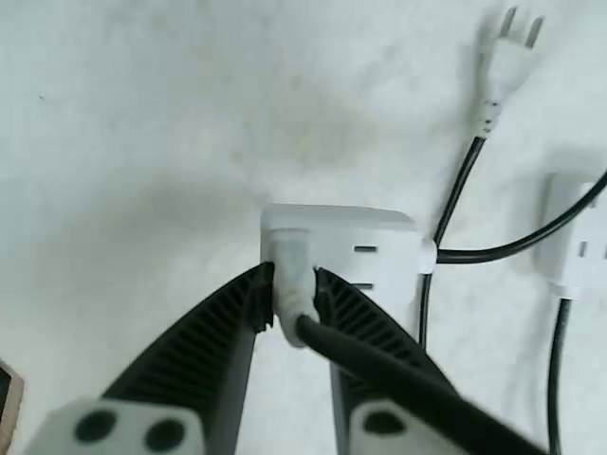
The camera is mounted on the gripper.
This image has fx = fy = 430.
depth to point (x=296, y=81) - 196 mm
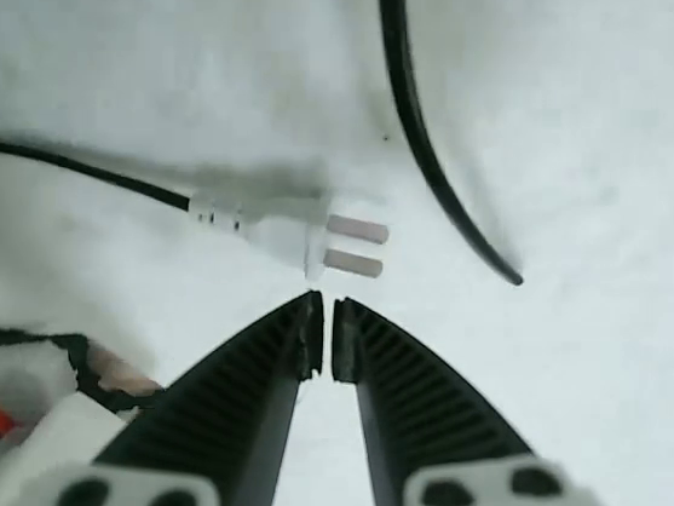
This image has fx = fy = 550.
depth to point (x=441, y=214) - 141 mm
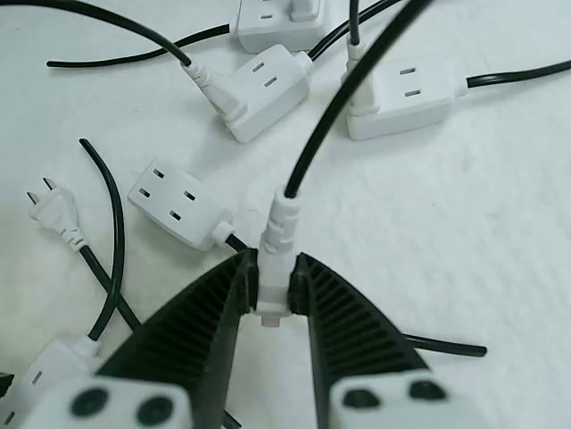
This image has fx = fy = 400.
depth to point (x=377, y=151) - 203 mm
